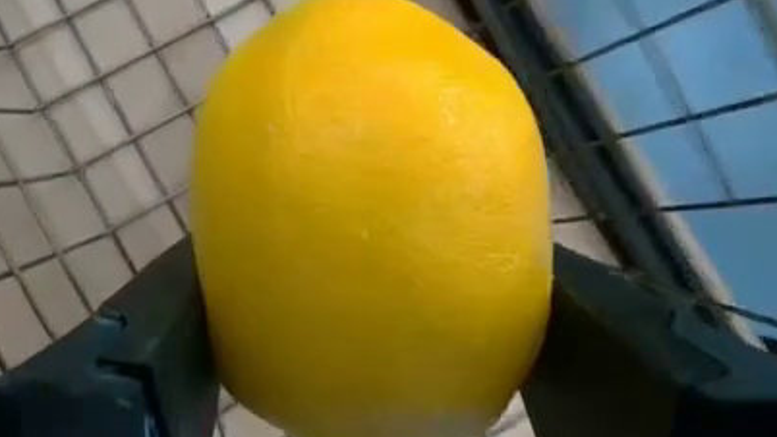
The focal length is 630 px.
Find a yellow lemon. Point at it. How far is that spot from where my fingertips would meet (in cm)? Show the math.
Where the fingertips would meet: at (358, 266), depth ≈ 10.9 cm
Yellow lemon: at (370, 229), depth ≈ 7.3 cm
Ahead = object depth − fingertip depth = 7.3 − 10.9 = -3.6 cm
Right of the fingertips ≈ -0.2 cm
Down from the fingertips ≈ -1.0 cm
Distance = √(ahead² + right² + down²) = √((-3.6)² + (-0.2)² + (-1.0)²) = 3.7 cm
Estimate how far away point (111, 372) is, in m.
0.06
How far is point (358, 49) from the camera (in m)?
0.08
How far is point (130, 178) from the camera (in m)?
0.26
